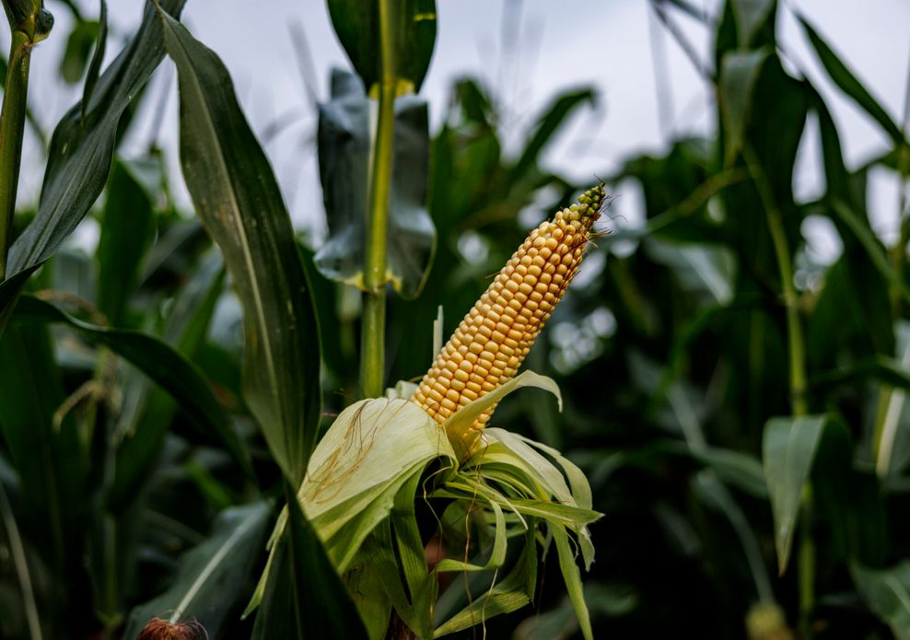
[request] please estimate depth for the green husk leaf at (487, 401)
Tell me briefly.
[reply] Roughly 26.0 inches from the viewpoint.
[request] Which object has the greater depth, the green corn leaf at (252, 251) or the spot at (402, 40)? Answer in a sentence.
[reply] The spot at (402, 40) is further.
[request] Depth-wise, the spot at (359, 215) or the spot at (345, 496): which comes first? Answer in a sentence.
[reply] It's the spot at (345, 496).
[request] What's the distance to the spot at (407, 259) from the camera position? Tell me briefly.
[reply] 35.6 inches from the camera.
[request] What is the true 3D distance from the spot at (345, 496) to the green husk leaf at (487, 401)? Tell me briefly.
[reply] Estimated: 4.0 inches.
